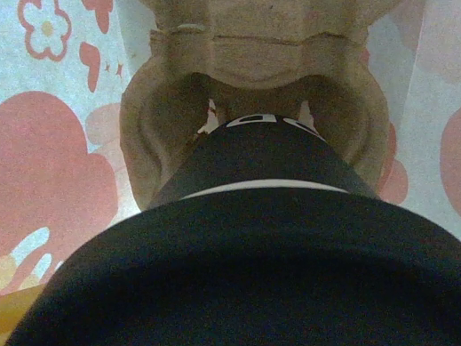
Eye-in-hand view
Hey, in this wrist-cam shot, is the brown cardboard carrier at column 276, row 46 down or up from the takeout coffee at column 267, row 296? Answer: up
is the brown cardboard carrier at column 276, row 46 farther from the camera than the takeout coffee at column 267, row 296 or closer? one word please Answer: farther
